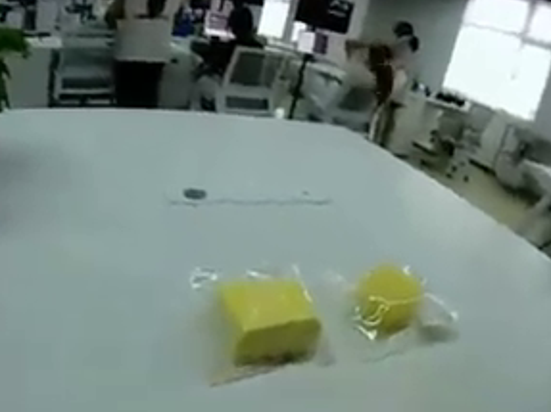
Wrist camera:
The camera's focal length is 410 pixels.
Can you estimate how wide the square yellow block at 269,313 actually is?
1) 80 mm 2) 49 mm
1

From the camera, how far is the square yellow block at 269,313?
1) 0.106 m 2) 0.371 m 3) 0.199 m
2

